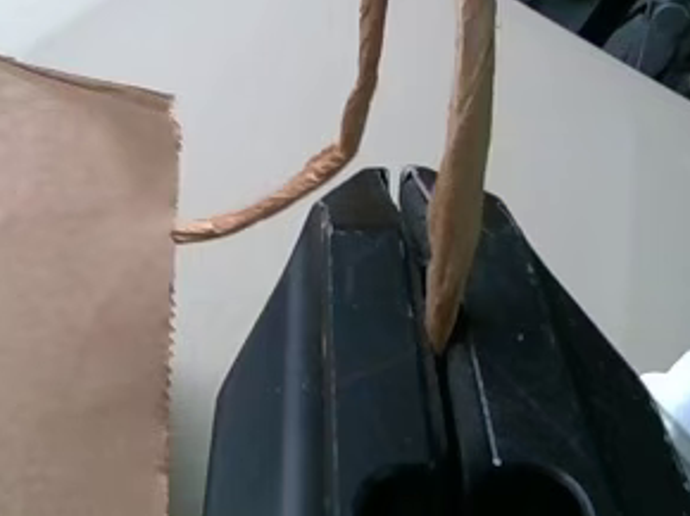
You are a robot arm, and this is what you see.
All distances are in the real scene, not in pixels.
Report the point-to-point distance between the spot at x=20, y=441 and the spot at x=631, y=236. About 35.6 centimetres
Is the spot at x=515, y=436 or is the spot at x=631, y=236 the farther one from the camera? The spot at x=631, y=236
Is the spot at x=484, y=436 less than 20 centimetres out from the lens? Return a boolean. True
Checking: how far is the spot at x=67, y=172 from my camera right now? About 15.6 centimetres
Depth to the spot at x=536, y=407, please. About 6.4 centimetres
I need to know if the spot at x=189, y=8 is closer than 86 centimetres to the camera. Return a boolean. True
